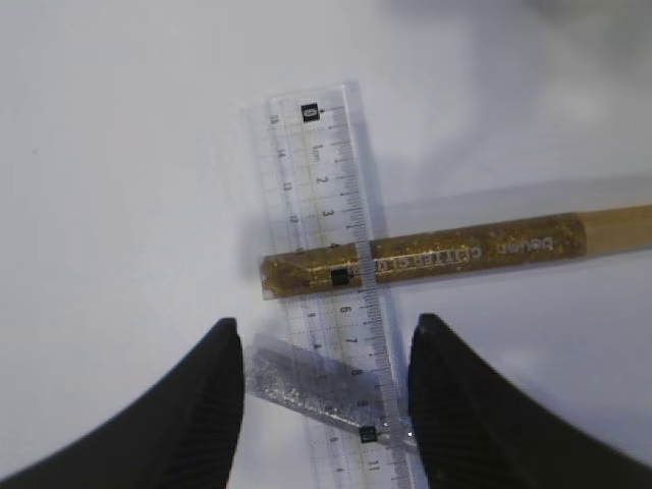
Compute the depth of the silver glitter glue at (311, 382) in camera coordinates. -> 6.3 inches
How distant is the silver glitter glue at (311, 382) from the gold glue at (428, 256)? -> 2.1 inches
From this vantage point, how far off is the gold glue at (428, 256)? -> 5.9 inches
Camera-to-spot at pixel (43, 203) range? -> 6.7 inches
